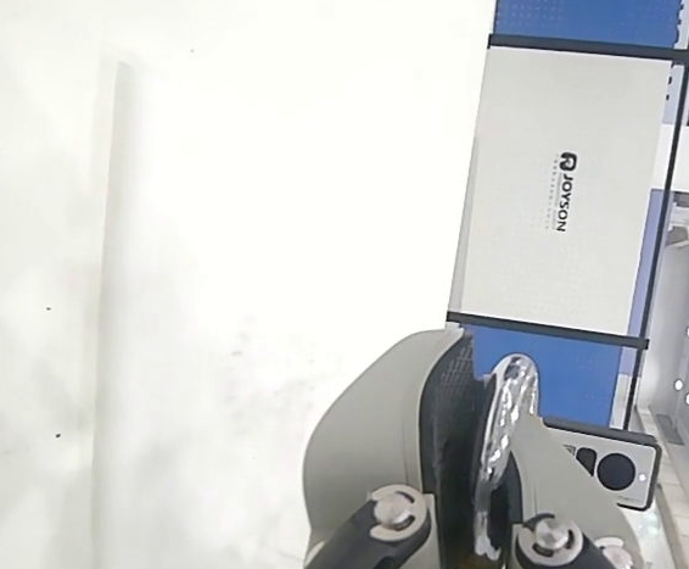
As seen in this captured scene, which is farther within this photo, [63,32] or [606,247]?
[606,247]

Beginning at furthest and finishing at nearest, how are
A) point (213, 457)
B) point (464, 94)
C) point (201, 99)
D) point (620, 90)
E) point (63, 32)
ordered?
point (620, 90), point (464, 94), point (213, 457), point (201, 99), point (63, 32)

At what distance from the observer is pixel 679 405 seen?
9559 millimetres

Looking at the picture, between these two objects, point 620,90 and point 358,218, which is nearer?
point 358,218

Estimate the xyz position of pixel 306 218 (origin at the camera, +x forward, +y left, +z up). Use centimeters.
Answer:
(33.4, 1.9, 3.4)

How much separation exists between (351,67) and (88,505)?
26.3 cm

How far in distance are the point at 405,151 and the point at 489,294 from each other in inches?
104.58

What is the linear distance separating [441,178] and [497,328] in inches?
102.10

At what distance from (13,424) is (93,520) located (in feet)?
0.17

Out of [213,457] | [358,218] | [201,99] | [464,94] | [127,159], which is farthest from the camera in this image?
[464,94]

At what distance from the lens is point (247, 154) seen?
0.909 feet

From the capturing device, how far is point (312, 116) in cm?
32.6

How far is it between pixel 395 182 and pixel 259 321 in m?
0.19

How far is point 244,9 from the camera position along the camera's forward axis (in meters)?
0.26

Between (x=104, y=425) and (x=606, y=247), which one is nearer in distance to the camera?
(x=104, y=425)

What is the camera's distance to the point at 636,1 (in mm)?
2627

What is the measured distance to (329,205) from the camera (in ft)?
1.18

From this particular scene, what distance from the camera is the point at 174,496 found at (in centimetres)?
25.6

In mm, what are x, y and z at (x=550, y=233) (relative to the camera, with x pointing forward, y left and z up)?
(2864, -1022, 274)

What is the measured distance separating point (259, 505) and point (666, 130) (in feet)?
9.46

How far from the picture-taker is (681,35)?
2555 mm

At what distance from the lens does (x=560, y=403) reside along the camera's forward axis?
2935 mm

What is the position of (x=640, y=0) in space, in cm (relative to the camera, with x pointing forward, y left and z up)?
(261.7, -132.8, 130.9)
